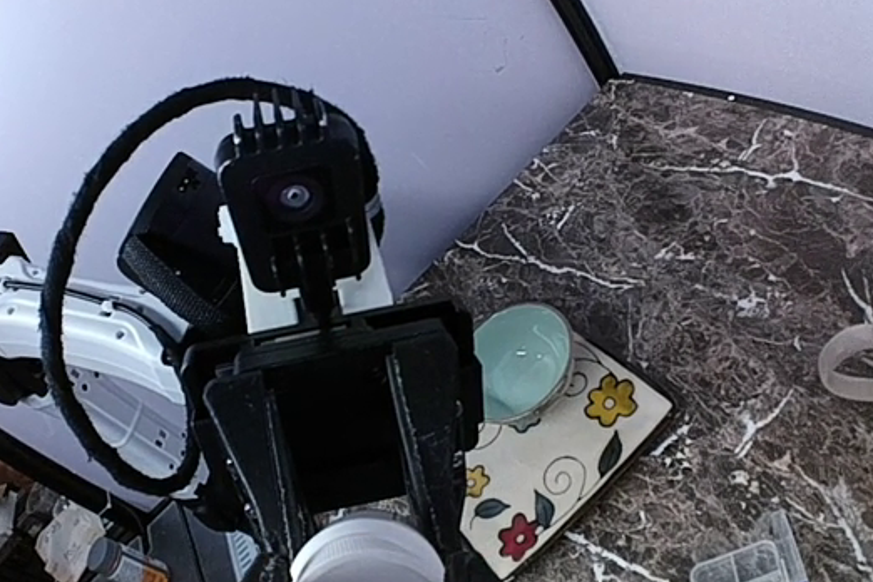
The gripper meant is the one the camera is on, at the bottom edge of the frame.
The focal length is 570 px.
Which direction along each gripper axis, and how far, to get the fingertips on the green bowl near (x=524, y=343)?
Right: 5.7 in, down: 7.2 in, forward: 15.0 in

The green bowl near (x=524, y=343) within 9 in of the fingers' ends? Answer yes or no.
No

